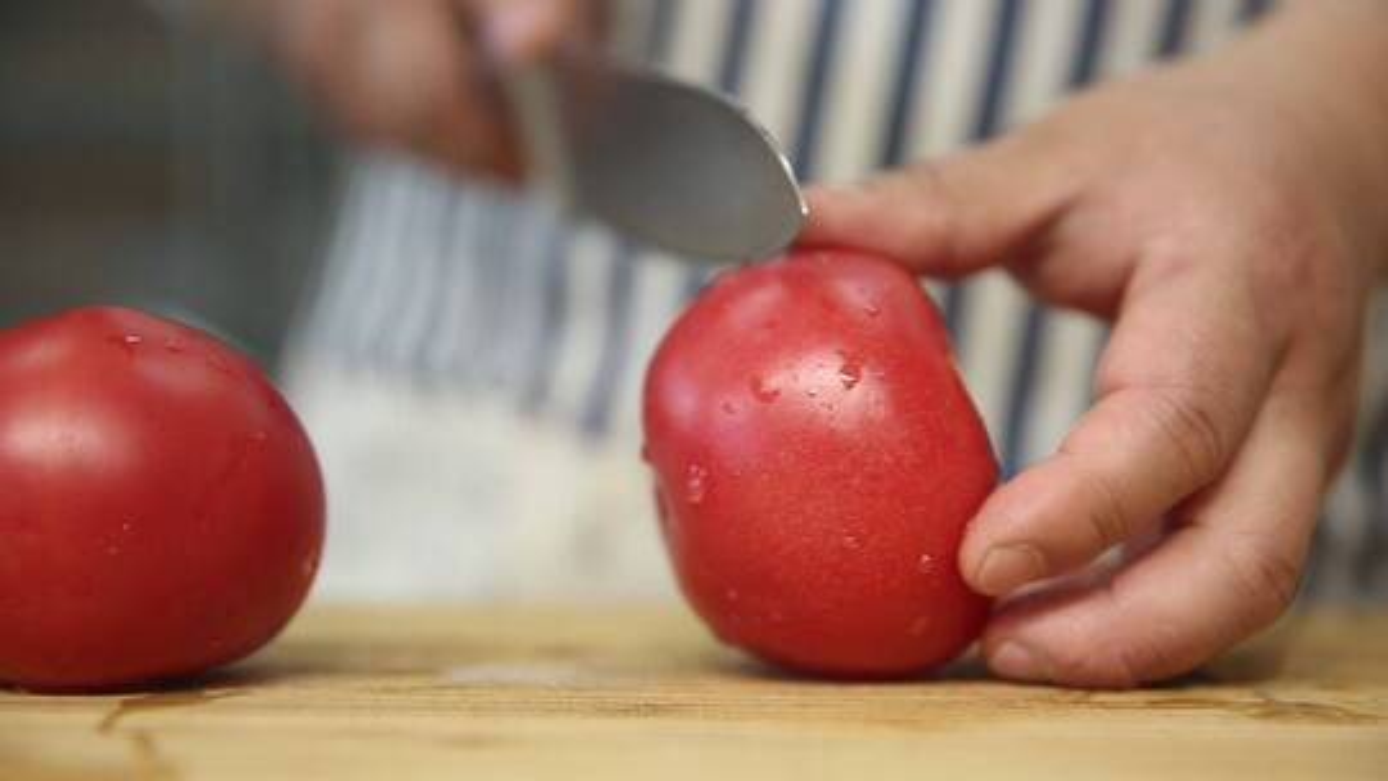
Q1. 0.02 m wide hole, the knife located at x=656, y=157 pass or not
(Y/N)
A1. N

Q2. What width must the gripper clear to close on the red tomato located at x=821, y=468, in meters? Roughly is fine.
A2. I'd say 0.08 m.

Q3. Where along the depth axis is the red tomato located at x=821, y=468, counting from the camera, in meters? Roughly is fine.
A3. The red tomato located at x=821, y=468 sits about 0.51 m away.

